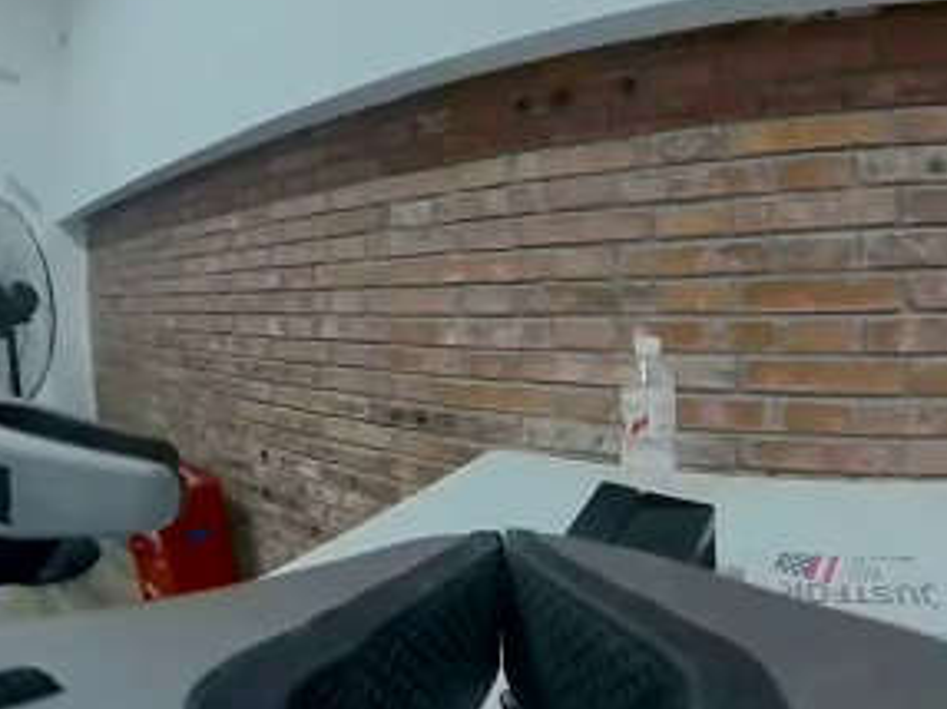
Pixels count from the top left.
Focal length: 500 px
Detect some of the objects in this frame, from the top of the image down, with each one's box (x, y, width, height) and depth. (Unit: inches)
1. clear plastic bottle: [619, 331, 56, 146]; 24.2 in
2. red suitcase: [129, 464, 109, 136]; 47.6 in
3. black box: [566, 480, 149, 90]; 15.8 in

